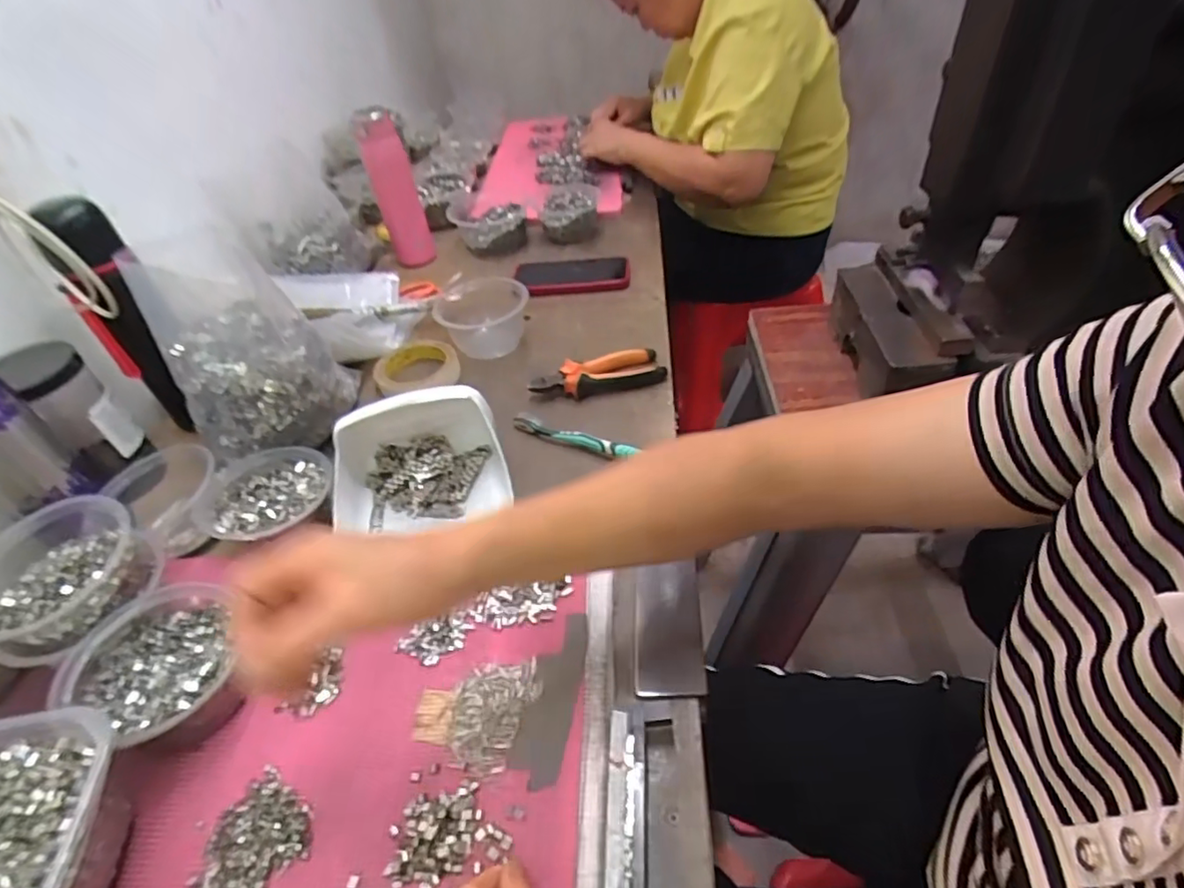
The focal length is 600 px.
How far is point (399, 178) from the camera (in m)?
0.898
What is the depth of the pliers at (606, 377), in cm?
68.0
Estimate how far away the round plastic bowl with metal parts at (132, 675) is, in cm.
42.6
